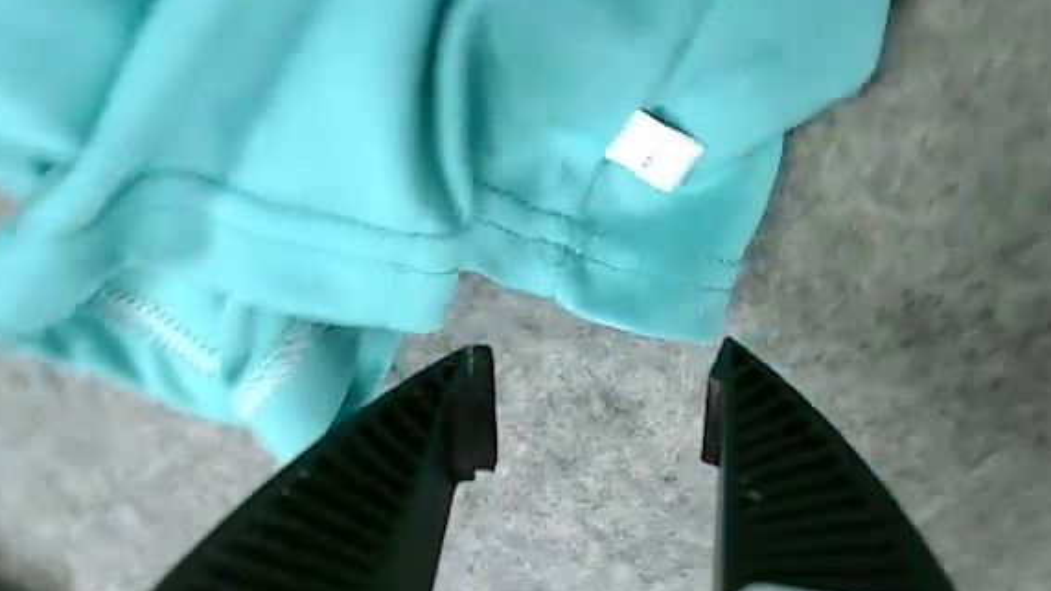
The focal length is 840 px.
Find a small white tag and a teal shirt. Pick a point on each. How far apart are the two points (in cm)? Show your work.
Small white tag: pixel (652, 151), depth ~ 16.6 cm
Teal shirt: pixel (418, 24), depth ~ 14.4 cm
Difference in the image plane ~ 4.8 cm
Depth difference = 16.6 - 14.4 = 2.2 cm
Straight-line distance = sqrt(difference in the image plane**2 + depth difference**2) = sqrt(4.8**2 + 2.2**2) = 5.3 cm
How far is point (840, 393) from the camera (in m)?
0.191
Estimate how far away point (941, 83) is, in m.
0.168
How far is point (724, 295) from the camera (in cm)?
17.7
